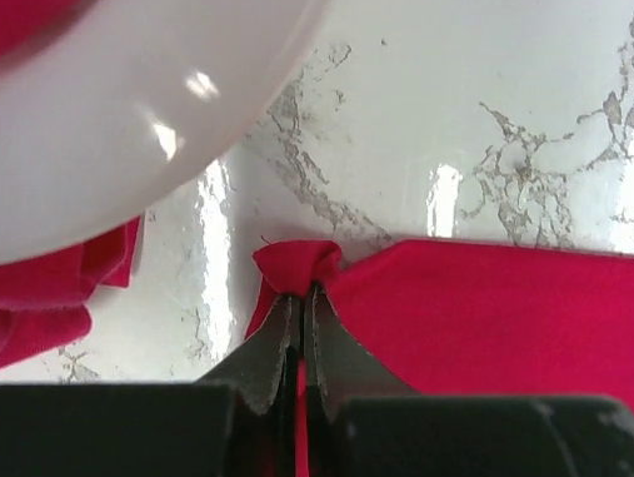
Query: The surface at (46, 272) or the surface at (310, 93), farther from camera?
Result: the surface at (310, 93)
Query: Give me the depth of the surface at (564, 207).
Result: 15.1 cm
Query: what is distance between the surface at (380, 249) and the surface at (568, 112)
Result: 6.7 cm
Query: What's nearer the camera in this picture, the surface at (568, 112) or the surface at (478, 357)?
Result: the surface at (568, 112)
Query: how far the surface at (564, 207) from the surface at (478, 357)
Result: 5.6 cm
Query: Find out if the surface at (5, 377) is farther than 8 cm from the camera
True or false?
Result: true
Query: Camera distance of the surface at (380, 249)?
Result: 15.4 cm
